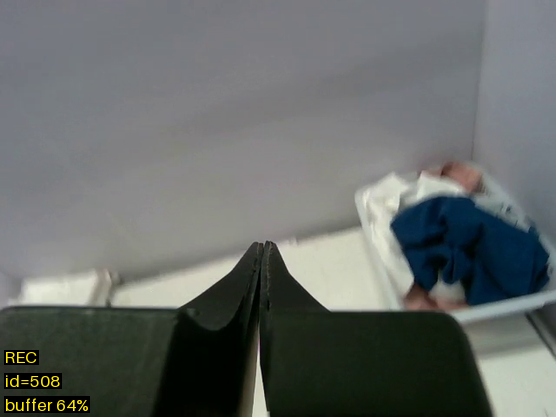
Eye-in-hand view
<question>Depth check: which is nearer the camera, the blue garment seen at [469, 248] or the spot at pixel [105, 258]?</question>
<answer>Looks like the blue garment seen at [469, 248].</answer>
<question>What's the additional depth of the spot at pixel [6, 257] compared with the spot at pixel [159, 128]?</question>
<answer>Around 0.22 m, I think.</answer>
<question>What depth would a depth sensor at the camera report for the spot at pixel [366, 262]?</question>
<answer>About 0.73 m from the camera.</answer>
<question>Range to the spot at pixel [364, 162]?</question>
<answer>It's roughly 0.72 m from the lens.</answer>
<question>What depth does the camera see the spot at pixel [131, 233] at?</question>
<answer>About 0.83 m from the camera.</answer>
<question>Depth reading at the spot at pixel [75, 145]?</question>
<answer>Approximately 0.66 m.</answer>
